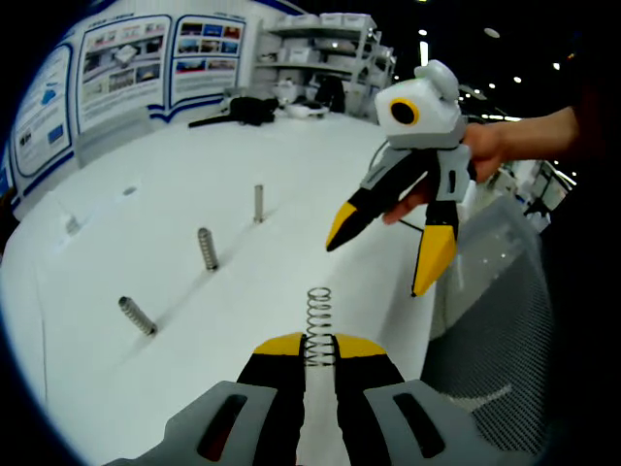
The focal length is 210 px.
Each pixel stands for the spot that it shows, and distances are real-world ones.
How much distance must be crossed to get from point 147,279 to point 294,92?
2.59 metres

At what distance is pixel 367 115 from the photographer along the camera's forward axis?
267.0cm

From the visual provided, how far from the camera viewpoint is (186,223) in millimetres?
272

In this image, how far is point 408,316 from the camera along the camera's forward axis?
0.711 ft

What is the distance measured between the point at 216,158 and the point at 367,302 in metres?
0.48

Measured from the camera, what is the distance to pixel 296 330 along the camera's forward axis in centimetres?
18.9

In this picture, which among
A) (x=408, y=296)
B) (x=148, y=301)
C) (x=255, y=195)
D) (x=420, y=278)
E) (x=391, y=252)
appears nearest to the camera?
(x=420, y=278)

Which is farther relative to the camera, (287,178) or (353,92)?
(353,92)

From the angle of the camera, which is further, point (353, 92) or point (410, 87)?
point (353, 92)

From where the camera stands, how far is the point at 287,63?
175.1 cm

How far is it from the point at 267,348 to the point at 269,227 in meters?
0.23

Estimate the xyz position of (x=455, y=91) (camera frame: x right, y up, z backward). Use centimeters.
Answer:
(12.3, 12.6, -11.2)

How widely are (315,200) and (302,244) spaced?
0.12 meters

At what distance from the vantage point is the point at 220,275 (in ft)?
0.72

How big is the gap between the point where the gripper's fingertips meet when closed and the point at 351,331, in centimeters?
9.6

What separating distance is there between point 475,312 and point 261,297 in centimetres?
27.2

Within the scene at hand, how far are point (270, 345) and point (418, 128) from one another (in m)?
0.19

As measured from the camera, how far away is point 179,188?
33.9 cm

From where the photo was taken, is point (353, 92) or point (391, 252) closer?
point (391, 252)

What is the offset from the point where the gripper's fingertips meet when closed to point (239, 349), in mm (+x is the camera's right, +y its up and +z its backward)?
(-73, -46, -47)

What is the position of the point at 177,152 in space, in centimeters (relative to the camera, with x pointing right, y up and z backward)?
(-40.9, 25.2, -47.8)

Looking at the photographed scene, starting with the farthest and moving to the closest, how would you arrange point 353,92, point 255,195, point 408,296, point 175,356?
1. point 353,92
2. point 255,195
3. point 408,296
4. point 175,356

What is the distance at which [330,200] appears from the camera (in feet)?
1.24

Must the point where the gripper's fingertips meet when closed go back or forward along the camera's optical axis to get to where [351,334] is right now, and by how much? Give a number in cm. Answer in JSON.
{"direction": "forward", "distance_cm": 7.8}

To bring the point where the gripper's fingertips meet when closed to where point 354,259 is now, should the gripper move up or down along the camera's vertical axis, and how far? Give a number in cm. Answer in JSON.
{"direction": "up", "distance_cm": 2.8}

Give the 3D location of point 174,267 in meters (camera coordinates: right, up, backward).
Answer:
(-0.174, -0.037, -0.212)

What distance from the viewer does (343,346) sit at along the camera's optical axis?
91mm
